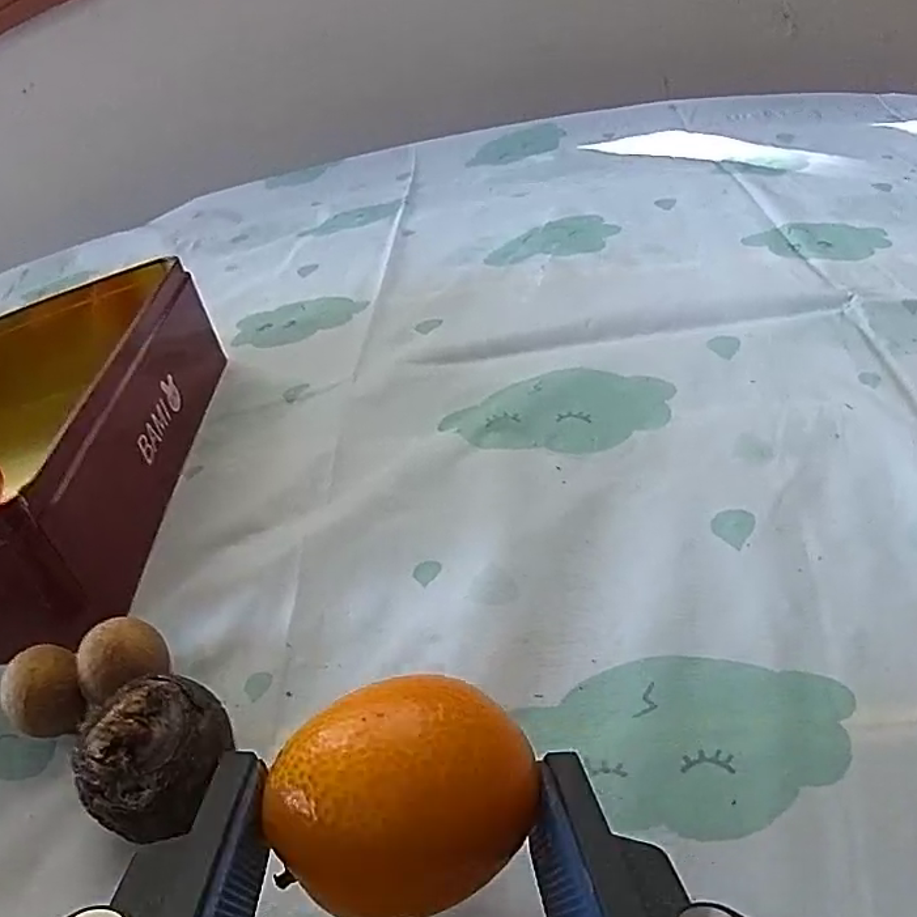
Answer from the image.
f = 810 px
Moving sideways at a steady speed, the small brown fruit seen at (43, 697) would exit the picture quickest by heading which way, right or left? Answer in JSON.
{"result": "left"}
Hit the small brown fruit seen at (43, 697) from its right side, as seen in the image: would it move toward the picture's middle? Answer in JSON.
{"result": "no"}
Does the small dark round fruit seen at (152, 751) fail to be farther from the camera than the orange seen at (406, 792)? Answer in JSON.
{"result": "no"}
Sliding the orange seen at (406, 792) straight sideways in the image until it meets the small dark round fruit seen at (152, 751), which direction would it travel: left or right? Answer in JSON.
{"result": "left"}
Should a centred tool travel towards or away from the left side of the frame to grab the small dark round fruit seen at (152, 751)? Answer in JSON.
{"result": "towards"}
